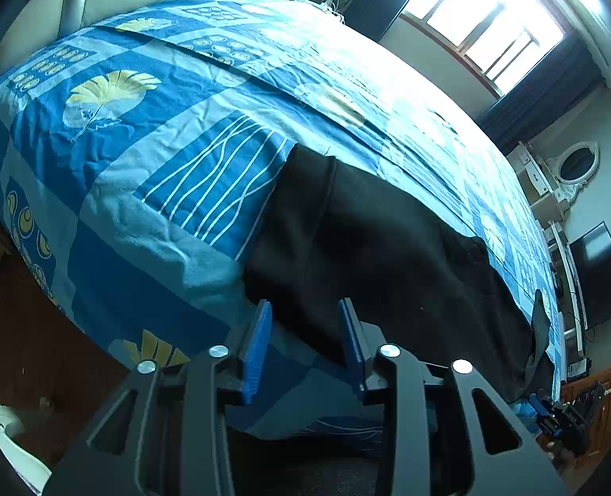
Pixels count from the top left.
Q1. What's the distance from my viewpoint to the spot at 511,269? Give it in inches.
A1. around 16.3 in

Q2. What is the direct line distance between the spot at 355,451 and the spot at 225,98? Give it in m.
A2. around 0.451 m

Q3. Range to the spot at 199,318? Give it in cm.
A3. around 15.4 cm

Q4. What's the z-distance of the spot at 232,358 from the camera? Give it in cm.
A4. around 7.2 cm

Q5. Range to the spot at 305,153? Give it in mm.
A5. around 203 mm

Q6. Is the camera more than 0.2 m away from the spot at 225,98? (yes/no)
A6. yes

